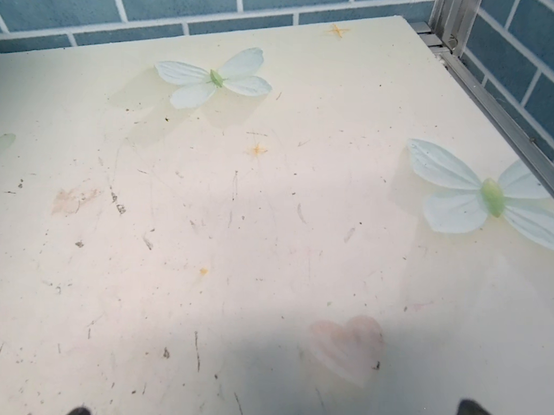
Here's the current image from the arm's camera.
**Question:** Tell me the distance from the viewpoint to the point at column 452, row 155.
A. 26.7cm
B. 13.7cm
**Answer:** A

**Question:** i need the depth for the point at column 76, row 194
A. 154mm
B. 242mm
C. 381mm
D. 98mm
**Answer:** B

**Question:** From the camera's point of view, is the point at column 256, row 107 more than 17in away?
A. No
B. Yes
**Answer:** A

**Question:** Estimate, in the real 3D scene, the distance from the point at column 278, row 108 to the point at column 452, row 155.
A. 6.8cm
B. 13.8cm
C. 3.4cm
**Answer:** B

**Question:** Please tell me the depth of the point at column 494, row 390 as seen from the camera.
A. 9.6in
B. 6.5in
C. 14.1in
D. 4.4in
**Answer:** B

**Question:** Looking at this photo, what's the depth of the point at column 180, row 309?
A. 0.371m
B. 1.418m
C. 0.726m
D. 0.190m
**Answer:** D

